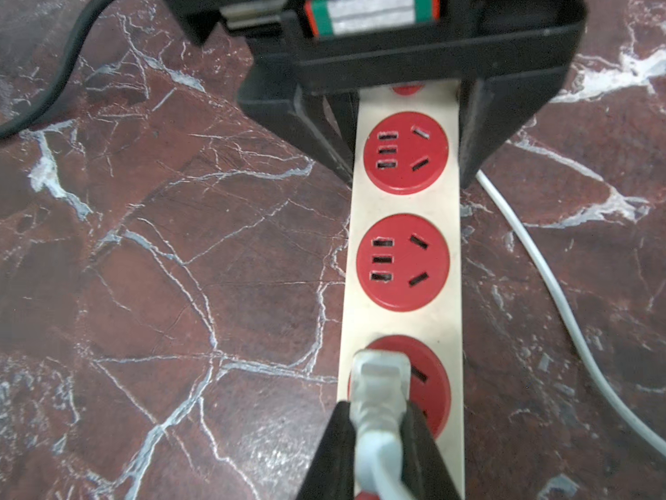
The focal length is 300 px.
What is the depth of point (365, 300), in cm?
11.6
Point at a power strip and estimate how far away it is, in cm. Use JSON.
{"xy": [429, 199], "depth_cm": 12.2}
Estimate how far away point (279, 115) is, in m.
0.097
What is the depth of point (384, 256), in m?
0.117
